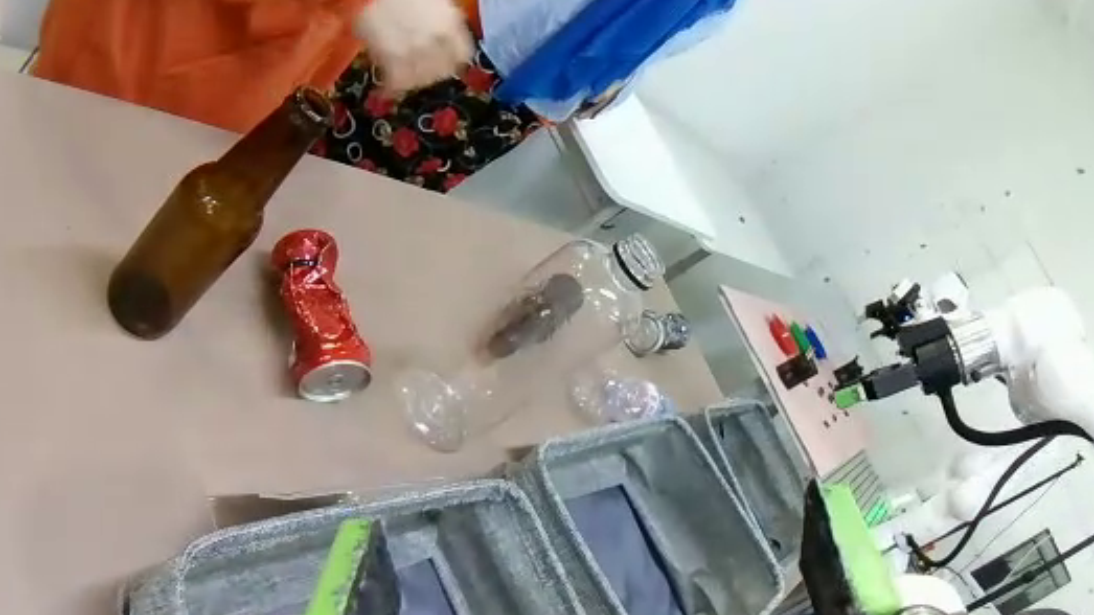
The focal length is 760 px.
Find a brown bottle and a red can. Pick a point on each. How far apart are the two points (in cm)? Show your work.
Brown bottle: pixel (212, 226), depth ≈ 36.8 cm
Red can: pixel (318, 314), depth ≈ 50.8 cm
Offset in the image plane ≈ 4.8 cm
Depth offset = 50.8 − 36.8 = 14.0 cm
Total distance = √(offset in the image plane² + depth offset²) = √(4.8² + 14.0²) = 14.8 cm
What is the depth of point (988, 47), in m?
3.179
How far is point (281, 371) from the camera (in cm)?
50.6
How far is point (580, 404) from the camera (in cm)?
83.1
